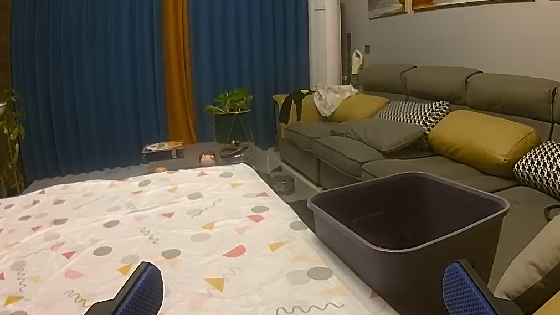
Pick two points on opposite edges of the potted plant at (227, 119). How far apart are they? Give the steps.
Actual size ≈ 19.5 cm
Opposite edges: (213, 125), (250, 111)
Size in the image = sqrt((250 - 213)^2 + (125 - 111)^2) = 40 px
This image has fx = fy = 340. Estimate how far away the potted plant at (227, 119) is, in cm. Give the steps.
Depth = focal length * actual size / size in the image = 340 * 19.5 / 40 = 165.8 cm
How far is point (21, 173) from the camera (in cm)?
267.4
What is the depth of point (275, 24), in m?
3.455
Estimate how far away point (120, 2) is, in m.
2.749
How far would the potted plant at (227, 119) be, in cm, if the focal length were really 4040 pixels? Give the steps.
Depth = focal length * actual size / size in the image = 4040 * 19.5 / 40 = 1969.5 cm
